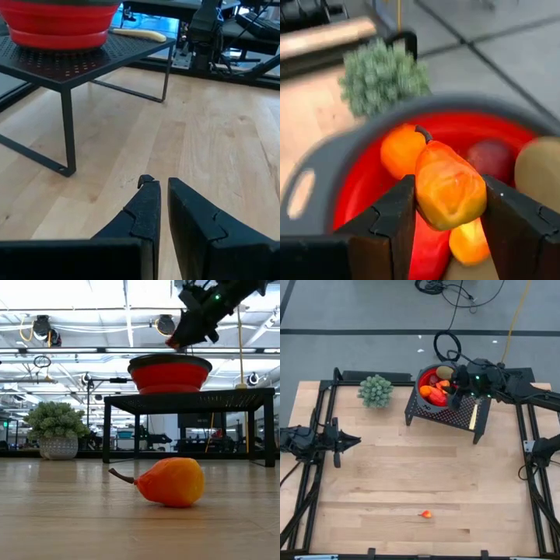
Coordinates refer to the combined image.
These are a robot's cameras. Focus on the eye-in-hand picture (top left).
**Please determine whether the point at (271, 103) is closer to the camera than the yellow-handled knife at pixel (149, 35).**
no

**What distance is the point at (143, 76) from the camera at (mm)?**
714 millimeters

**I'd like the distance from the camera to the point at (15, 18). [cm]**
30.8 centimeters

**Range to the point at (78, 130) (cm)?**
45.0 centimeters

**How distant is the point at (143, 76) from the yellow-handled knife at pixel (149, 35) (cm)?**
24.1 centimeters

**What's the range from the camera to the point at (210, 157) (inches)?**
16.2 inches

